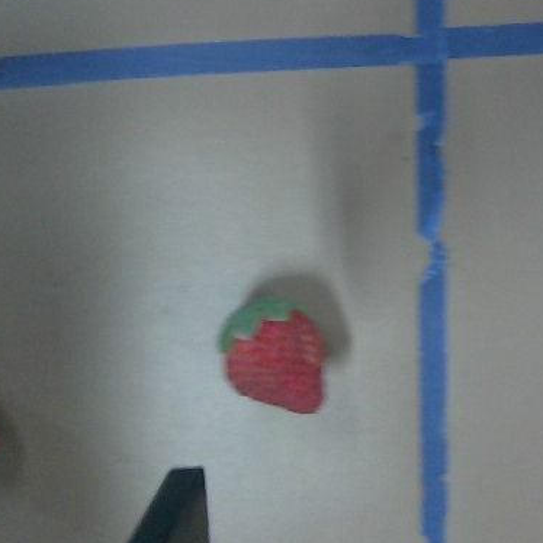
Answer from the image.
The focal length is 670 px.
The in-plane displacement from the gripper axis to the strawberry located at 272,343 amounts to 0.04 meters to the left and 0.02 meters up.
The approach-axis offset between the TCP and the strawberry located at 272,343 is 0.04 meters.
